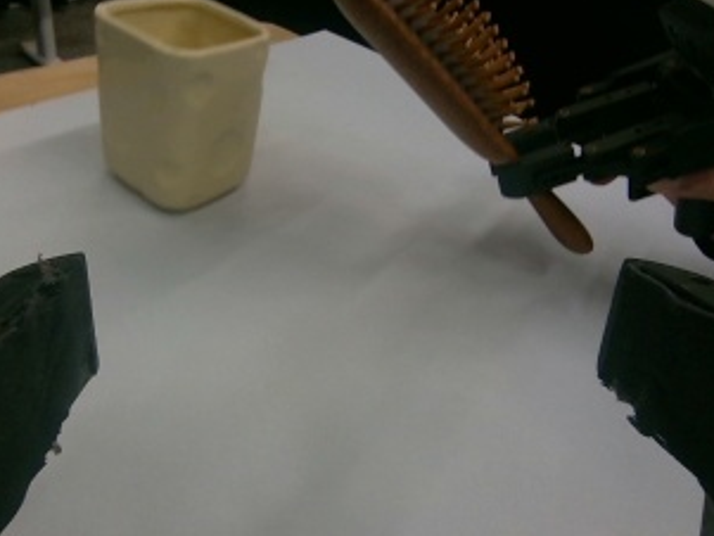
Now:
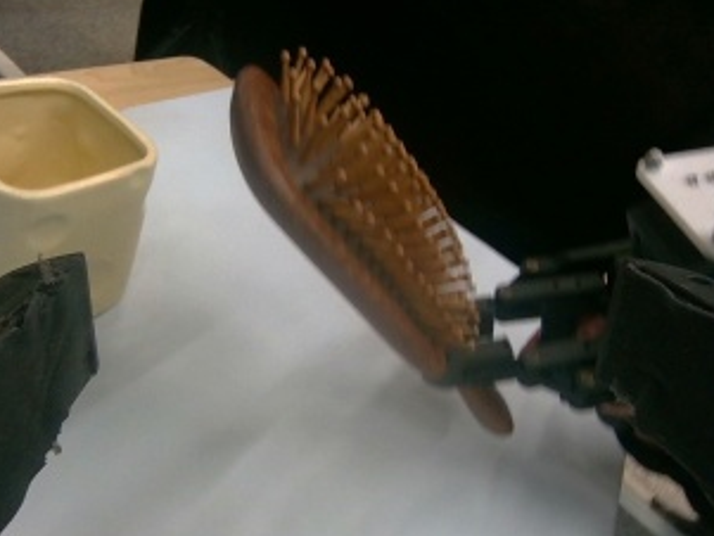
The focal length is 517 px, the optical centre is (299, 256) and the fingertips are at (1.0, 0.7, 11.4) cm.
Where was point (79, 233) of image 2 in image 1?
[220, 96]
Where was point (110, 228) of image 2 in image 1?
[240, 96]
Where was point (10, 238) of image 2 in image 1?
[174, 97]
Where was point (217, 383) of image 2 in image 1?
[333, 236]
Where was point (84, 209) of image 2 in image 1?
[224, 71]
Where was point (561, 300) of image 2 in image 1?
[614, 105]
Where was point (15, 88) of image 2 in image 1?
[154, 3]
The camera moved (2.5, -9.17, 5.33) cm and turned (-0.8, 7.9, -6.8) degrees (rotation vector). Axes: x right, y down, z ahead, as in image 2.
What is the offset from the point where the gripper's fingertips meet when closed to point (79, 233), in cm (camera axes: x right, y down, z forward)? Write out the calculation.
In image 1: (220, 96)
Lens distortion: small
Corrected for the turn = (220, 96) rotated by (0.8, -7.9, 6.8) degrees = (166, 70)
Shift in y = 70 - 233 = -163 px
Pixels from centre = 70 - 256 = -186 px
Depth = (focal length * move down - pixels from centre * move ahead) / shift = (517 * (-9.17) - (-186) * 5.33) / (-163) = (-4740.89 - (-991.38)) / (-163) = -3749.51 / (-163) = 23.0 cm
Right of the camera = (x - centre x) * depth / focal length = (79 - 299) * 23.0 / 517 = -9.8 cm
Down from the camera = (y - centre y) * depth / focal length = (233 - 256) * 23.0 / 517 = -1.0 cm
Offset = (right, down, depth) - fingertips = (-9.8, -1.0, 23.0) - (1.0, 0.7, 11.4) = (-10.8, -1.7, 11.6) cm
Would closing now pinch that exact spot? no
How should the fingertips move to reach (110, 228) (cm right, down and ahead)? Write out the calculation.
In image 1: (240, 96)
Lens distortion: small
Corrected for the turn = (240, 96) rotated by (0.8, -7.9, 6.8) degrees = (187, 74)
Shift in y = 74 - 228 = -154 px
Pixels from centre = 74 - 256 = -182 px
Depth = (focal length * move down - pixels from centre * move ahead) / shift = (517 * (-9.17) - (-182) * 5.33) / (-154) = (-4740.89 - (-970.06)) / (-154) = -3770.83 / (-154) = 24.5 cm
Right of the camera = (x - centre x) * depth / focal length = (110 - 299) * 24.5 / 517 = -9.0 cm
Down from the camera = (y - centre y) * depth / focal length = (228 - 256) * 24.5 / 517 = -1.3 cm
Offset = (right, down, depth) - fingertips = (-9.0, -1.3, 24.5) - (1.0, 0.7, 11.4) = (-10.0, -2.0, 13.1) cm
Would closing now pinch that exact spot? no
